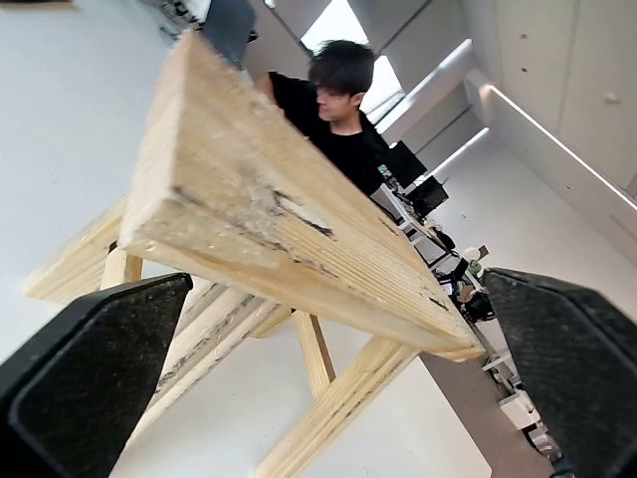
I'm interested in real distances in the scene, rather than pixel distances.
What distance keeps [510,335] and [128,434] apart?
10.1cm

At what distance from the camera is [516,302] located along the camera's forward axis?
0.082m

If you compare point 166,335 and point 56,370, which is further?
point 166,335

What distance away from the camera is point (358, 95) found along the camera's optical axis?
962mm

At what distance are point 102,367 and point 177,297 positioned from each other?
0.097 ft

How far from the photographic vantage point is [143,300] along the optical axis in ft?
0.247

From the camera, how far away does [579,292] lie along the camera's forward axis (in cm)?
6.4

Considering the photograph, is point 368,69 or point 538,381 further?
point 368,69

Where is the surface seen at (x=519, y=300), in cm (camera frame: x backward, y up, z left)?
(-8.0, -1.1, -5.1)

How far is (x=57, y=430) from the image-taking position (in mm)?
51

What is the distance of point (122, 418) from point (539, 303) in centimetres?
9.9

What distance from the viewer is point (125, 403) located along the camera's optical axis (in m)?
0.069

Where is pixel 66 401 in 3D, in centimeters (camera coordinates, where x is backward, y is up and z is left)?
(-5.3, -2.6, 4.6)

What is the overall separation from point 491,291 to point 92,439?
0.352 ft

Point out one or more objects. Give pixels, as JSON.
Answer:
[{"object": "seat", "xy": [249, 210]}]

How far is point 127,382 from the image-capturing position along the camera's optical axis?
70 millimetres

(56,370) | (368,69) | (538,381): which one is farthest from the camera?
(368,69)

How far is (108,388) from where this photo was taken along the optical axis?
6.4cm
